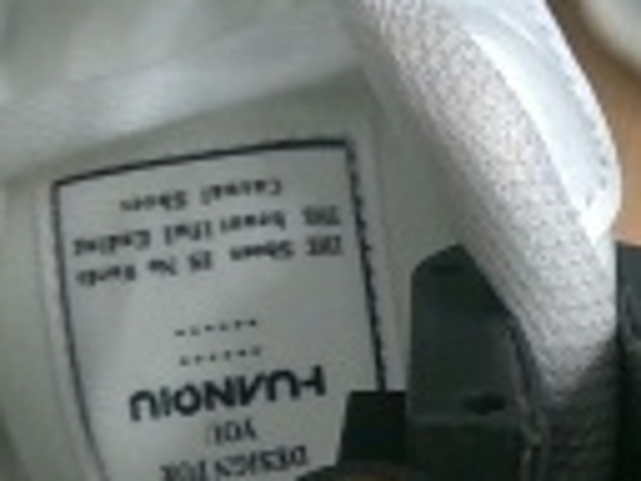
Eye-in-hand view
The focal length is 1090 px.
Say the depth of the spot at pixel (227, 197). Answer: 12.4 cm.
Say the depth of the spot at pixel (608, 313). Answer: 9.3 cm.
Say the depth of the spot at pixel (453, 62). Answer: 9.3 cm.
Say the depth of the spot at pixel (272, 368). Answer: 12.2 cm.
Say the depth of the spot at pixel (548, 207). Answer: 9.2 cm.
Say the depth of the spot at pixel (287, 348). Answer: 12.2 cm.
